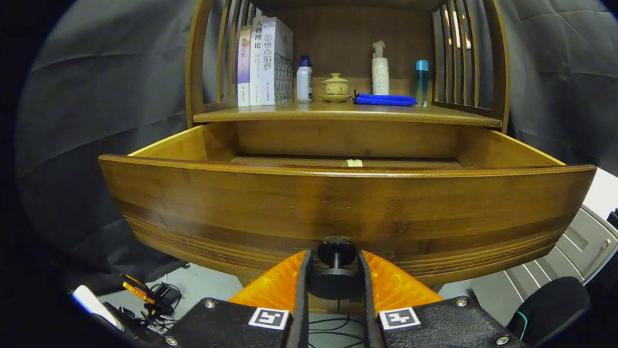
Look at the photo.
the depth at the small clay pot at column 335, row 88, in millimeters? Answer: approx. 494mm
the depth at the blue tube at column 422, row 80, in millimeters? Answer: approx. 472mm
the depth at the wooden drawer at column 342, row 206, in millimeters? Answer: approx. 138mm
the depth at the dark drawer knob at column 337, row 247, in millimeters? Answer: approx. 142mm
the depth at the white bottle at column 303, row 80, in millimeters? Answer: approx. 495mm
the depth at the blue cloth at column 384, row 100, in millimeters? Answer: approx. 447mm
